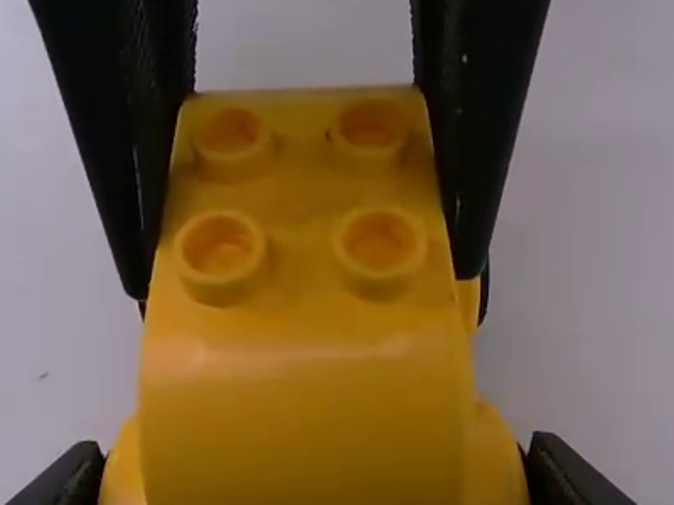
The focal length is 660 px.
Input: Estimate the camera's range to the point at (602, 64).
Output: 172 millimeters
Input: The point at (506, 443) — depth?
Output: 86 millimeters
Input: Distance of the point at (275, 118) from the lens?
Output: 88 millimeters
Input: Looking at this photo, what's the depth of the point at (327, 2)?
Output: 190 millimeters
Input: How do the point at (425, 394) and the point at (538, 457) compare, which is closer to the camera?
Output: the point at (425, 394)
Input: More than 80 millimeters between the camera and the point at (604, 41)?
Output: yep
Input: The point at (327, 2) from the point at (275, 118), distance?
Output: 116 millimeters
